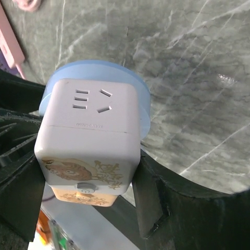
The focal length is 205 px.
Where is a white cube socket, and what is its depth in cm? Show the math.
Location: (89, 120)
Endpoints: (37, 138), (139, 147)
Size in pixels = √((139 - 37)² + (147 - 138)²) = 102 px
Actual size ≈ 5.4 cm
Distance from the camera = focal length × actual size / size in pixels = 205 × 5.4 / 102 = 10.9 cm
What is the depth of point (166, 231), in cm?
7.0
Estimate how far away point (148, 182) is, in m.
0.09
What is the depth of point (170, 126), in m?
0.26
